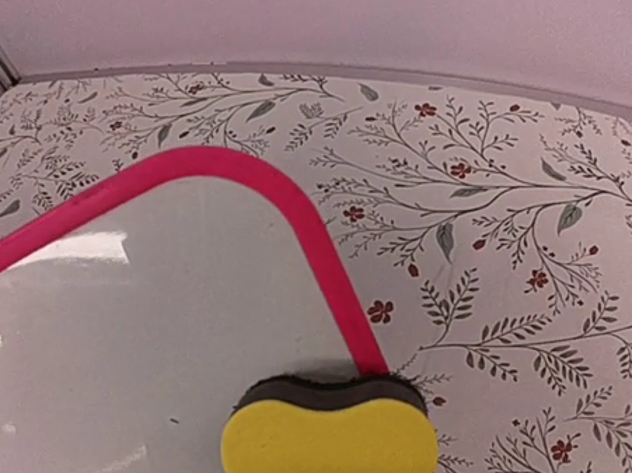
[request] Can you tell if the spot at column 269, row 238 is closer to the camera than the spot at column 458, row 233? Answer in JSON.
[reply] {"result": true}
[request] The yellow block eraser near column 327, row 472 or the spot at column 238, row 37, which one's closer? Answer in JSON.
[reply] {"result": "yellow block eraser near column 327, row 472"}
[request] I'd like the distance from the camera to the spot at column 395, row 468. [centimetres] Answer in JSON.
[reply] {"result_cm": 7.4}
